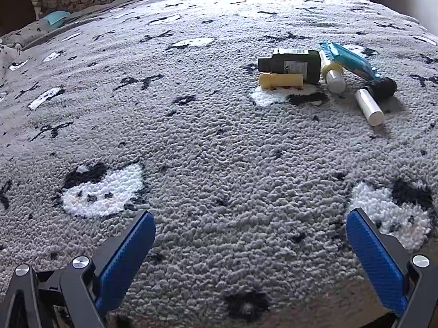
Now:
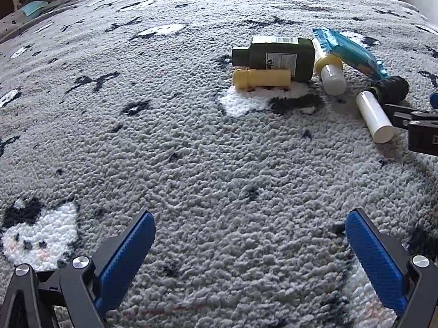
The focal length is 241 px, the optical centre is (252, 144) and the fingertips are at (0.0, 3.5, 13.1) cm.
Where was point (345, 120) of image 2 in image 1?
[344, 110]
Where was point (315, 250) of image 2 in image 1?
[323, 187]
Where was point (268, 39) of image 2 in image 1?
[285, 51]
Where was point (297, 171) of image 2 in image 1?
[309, 141]
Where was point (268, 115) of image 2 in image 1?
[287, 105]
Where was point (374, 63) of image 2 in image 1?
[369, 68]
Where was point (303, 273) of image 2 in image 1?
[315, 202]
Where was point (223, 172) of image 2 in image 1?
[257, 140]
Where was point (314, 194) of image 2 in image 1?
[321, 155]
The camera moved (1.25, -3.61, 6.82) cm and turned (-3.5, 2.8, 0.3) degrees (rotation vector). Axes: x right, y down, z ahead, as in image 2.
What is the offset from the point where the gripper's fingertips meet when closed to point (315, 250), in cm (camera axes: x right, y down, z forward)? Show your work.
Match in image 1: (323, 187)
Lens distortion: too large to triangulate
Depth ≈ 12.3 cm
Right of the camera ≈ 3.5 cm
Down from the camera ≈ 5.9 cm
Offset = (right, down, depth) - fingertips = (3.5, 5.9, 12.3) - (0.0, 3.5, 13.1) = (3.5, 2.4, -0.8) cm
Between the fingers? no
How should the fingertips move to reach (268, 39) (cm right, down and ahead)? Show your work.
Match in image 1: (285, 51)
Lens distortion: small
Corrected for the turn = (285, 51) rotated by (3.5, -2.8, -0.3) degrees = (273, 34)
Disparity in x = 273 - 268 = 5 px, too small to triangulate
Depth ≈ 22.0 cm
Right of the camera ≈ 1.6 cm
Down from the camera ≈ -10.3 cm
Offset = (right, down, depth) - fingertips = (1.6, -10.3, 22.0) - (0.0, 3.5, 13.1) = (1.6, -13.8, 8.9) cm
Between the fingers? no
